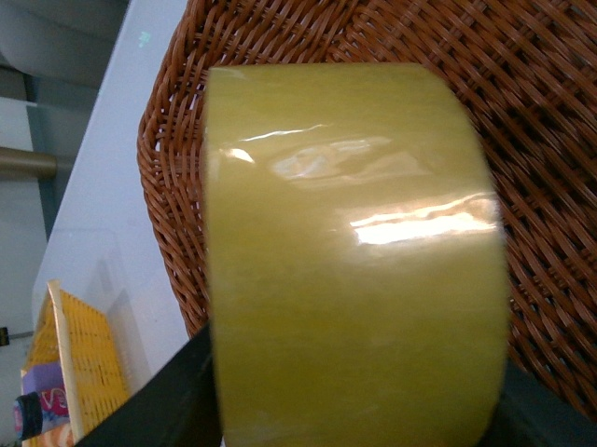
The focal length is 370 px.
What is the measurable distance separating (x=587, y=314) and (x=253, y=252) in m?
0.114

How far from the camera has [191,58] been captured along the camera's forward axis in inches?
7.02

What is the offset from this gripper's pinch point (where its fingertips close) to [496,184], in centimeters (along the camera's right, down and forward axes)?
(6.5, -3.8, 3.4)

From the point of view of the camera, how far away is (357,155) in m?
0.068

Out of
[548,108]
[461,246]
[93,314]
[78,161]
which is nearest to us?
[461,246]

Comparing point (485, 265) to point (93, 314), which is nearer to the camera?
point (485, 265)

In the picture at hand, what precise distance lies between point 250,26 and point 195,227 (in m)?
0.101

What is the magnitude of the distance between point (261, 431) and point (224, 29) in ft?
0.555

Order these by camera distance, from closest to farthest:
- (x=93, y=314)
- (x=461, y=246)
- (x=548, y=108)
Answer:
(x=461, y=246), (x=548, y=108), (x=93, y=314)

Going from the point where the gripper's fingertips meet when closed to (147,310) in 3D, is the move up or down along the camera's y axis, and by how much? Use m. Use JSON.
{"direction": "down", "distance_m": 0.059}

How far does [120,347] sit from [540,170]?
42.7 cm

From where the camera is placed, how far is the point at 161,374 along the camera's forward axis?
0.073 metres

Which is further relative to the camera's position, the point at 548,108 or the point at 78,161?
the point at 78,161

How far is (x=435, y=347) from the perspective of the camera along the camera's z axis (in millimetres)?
65

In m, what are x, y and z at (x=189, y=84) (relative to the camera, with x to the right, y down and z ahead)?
(-0.056, -0.074, 0.190)

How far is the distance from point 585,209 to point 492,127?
0.133 feet

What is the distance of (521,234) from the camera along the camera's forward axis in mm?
128

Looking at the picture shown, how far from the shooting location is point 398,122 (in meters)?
0.072

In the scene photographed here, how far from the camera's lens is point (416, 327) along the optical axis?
0.064 meters

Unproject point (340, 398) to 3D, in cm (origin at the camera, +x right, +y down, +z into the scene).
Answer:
(0.8, 3.0, 6.6)

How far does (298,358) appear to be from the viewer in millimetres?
64

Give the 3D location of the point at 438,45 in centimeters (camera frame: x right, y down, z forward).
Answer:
(5.5, -7.2, 14.5)

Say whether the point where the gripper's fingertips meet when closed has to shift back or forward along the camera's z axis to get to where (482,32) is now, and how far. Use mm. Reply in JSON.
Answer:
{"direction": "forward", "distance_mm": 33}

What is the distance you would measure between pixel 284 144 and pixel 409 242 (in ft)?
0.093

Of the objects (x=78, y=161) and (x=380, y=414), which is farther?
(x=78, y=161)

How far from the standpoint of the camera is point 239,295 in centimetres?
6.4

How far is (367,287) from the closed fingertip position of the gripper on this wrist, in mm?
39
